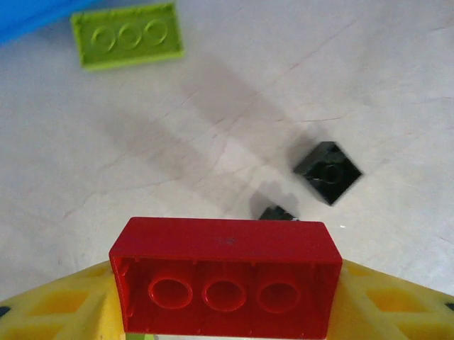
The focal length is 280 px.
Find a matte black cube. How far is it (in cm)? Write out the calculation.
Position in the image: (328, 170)
Edge pixels: (309, 153), (346, 189)
Size in pixels = sqrt((346 - 309)**2 + (189 - 153)**2) = 52 px
True size ~ 3.5 cm
Distance = focal length * true size / size in pixels = 280 * 3.5 / 52 = 18.8 cm
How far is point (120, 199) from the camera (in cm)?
19.3
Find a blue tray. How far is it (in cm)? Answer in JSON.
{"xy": [21, 15], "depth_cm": 14.3}
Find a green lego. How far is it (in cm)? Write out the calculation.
Position in the image: (120, 37)
Edge pixels: (76, 43), (178, 27)
Size in pixels = sqrt((178 - 76)**2 + (43 - 27)**2) = 103 px
True size ~ 6.2 cm
Distance = focal length * true size / size in pixels = 280 * 6.2 / 103 = 16.9 cm
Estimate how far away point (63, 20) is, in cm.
17.6
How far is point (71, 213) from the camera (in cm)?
19.0
